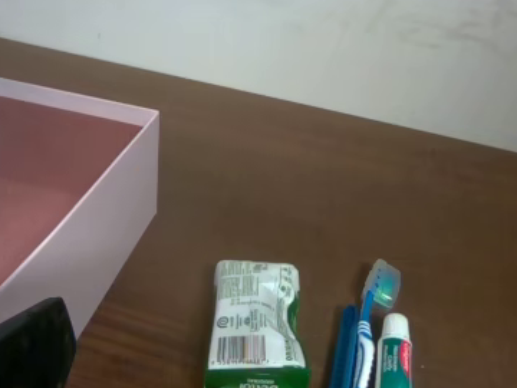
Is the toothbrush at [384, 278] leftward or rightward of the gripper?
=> Right for the toothbrush at [384, 278].
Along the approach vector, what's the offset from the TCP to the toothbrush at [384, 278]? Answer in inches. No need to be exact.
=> 8 inches.
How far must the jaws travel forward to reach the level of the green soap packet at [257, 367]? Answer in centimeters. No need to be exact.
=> Looks like 10 centimeters.
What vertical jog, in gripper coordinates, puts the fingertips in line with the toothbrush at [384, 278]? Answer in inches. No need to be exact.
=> The gripper should go 6 inches down.
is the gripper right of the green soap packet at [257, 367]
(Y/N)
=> Y
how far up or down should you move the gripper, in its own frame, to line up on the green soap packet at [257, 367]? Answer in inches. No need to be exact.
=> Move 5 inches down.
